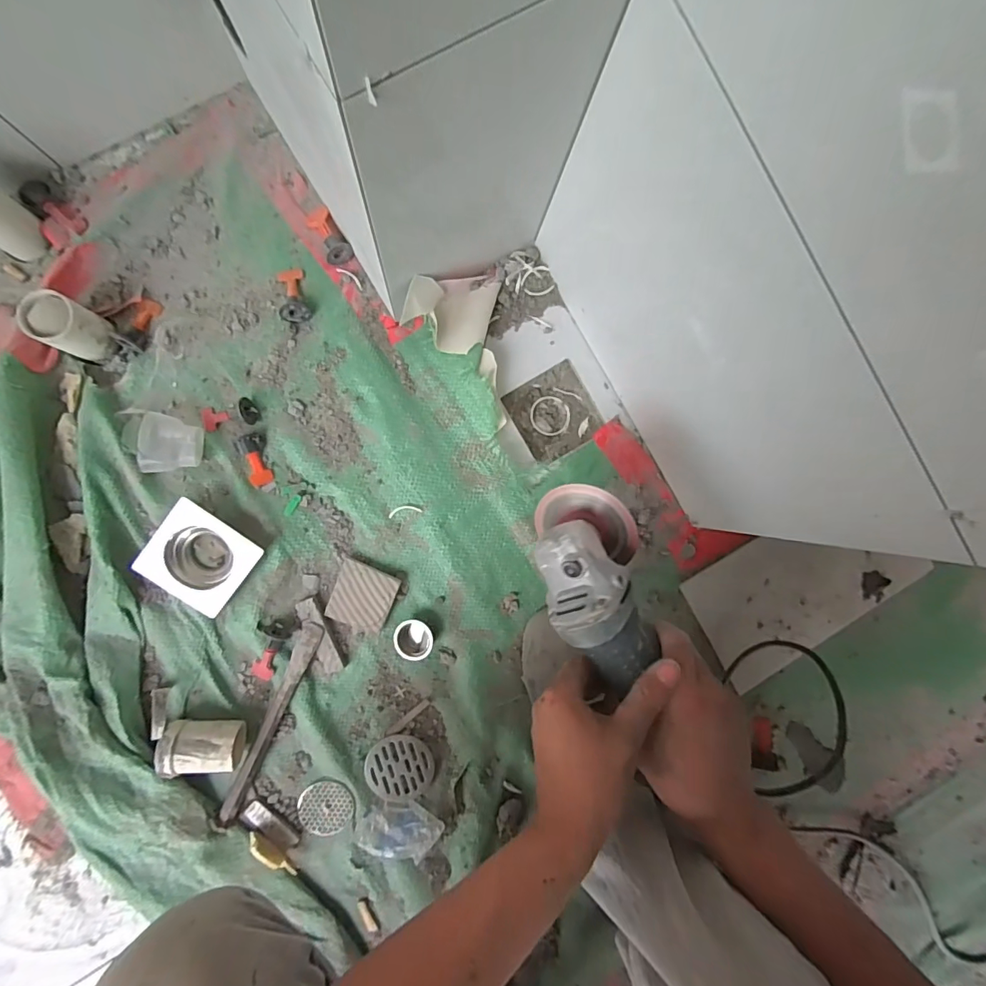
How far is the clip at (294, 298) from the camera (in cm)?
53.9
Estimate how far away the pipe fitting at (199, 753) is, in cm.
51.7
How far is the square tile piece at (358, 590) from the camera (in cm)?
55.1
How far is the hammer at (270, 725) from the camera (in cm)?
54.2
